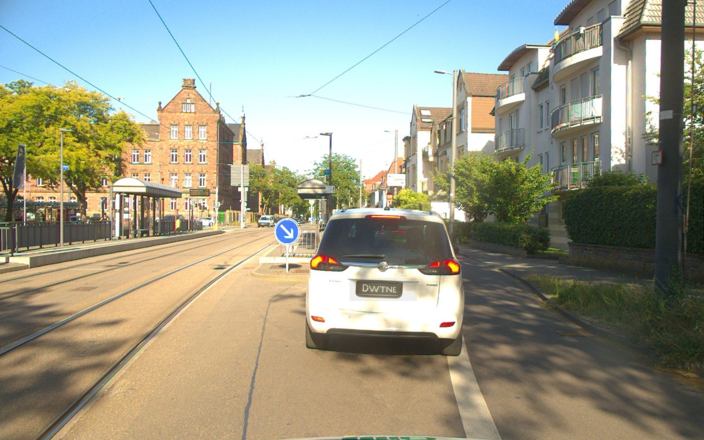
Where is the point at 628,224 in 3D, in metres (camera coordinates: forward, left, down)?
(15.58, -7.12, 0.20)

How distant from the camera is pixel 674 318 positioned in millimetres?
7566

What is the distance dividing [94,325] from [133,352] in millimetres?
1839

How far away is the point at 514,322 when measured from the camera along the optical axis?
9162 millimetres

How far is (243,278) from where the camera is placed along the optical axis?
578 inches

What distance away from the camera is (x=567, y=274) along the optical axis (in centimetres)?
1579

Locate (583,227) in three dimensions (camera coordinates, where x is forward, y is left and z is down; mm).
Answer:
(18330, -6984, 316)

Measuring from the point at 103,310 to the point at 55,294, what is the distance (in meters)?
2.59

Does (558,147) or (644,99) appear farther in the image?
(558,147)

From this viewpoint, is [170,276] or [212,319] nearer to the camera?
[212,319]

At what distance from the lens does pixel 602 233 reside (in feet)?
56.2

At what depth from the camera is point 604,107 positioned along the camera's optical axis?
2567 centimetres

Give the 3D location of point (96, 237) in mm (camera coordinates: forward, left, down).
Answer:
(28492, 12549, 981)

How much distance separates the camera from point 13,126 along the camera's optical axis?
173 feet

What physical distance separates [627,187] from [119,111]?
5139 centimetres

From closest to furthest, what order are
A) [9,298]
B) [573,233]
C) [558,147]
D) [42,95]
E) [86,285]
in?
[9,298], [86,285], [573,233], [558,147], [42,95]

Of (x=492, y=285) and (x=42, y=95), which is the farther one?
(x=42, y=95)

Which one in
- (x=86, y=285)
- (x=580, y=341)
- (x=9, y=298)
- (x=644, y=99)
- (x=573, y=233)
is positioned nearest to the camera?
(x=580, y=341)

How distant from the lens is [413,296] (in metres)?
6.21

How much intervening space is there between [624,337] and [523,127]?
2934 centimetres

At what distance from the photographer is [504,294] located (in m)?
12.6

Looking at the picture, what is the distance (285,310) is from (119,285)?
5.44 m

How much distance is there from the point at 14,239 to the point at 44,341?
11708 millimetres
